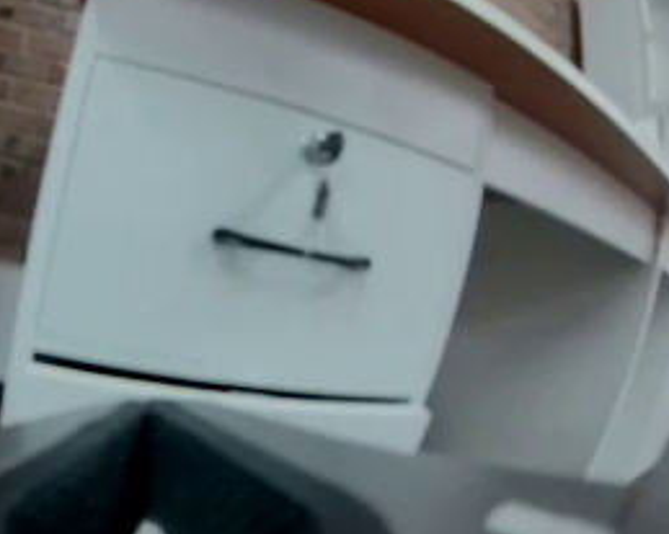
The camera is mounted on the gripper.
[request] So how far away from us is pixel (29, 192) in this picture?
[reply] 59.4 centimetres
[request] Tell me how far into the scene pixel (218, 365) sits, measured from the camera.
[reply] 24.4 centimetres
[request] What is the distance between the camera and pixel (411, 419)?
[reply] 32.4 centimetres
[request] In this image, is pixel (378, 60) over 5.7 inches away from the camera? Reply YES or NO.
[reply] YES
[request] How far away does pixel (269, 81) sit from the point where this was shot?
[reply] 22.5 centimetres
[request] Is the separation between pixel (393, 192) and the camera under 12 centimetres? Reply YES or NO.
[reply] NO
